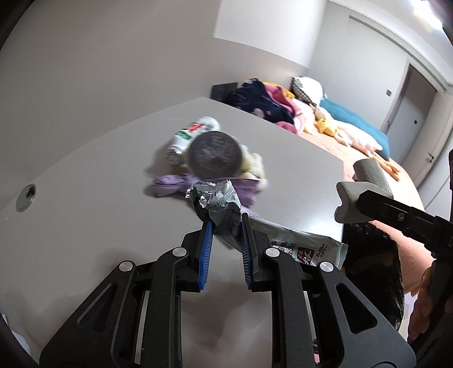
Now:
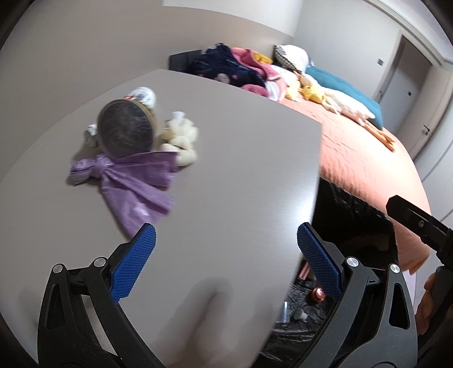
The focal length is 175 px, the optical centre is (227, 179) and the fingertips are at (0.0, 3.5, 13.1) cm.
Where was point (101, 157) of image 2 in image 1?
[189, 176]
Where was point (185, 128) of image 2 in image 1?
[258, 161]
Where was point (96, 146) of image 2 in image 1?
[178, 164]
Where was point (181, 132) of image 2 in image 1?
[256, 164]
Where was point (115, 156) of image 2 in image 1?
[199, 177]
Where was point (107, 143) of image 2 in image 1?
[194, 164]
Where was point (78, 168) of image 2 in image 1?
[165, 181]
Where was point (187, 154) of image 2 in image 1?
[263, 183]
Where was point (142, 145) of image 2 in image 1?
[221, 170]
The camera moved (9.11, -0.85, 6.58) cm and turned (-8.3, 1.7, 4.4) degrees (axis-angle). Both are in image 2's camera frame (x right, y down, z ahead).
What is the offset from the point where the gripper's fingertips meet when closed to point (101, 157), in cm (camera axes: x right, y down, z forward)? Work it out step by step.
Match in image 1: (189, 176)
Lens distortion: too large to triangulate
Depth by eye ≈ 16.7 cm
Right of the camera ≈ -14.9 cm
Down from the camera ≈ -2.7 cm
Offset = (right, down, depth) − fingertips = (-14.9, -2.7, 16.7) − (0.0, 3.5, 13.1) = (-14.9, -6.2, 3.6) cm
Between the fingers? no
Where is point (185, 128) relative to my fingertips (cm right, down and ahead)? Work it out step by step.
Match in image 1: (258, 161)
Lens distortion: small
Without the rotation = (258, 161) rotated by (8.3, -1.7, -4.4) degrees = (251, 133)
Disparity in x = 251 − 185 = 66 px
Pixels from centre = 251 − 227 = 24 px
Depth = (focal length × move right − pixels from centre × move ahead) ÷ disparity = (175 × 9.11 − 24 × 6.58) ÷ 66 = (1594.25 − 157.92) ÷ 66 = 1436.33 ÷ 66 = 21.8 cm
Right of the camera ≈ -5.5 cm
Down from the camera ≈ -6.7 cm
Offset = (right, down, depth) − fingertips = (-5.5, -6.7, 21.8) − (0.0, 3.5, 13.1) = (-5.5, -10.2, 8.7) cm
Between the fingers? no
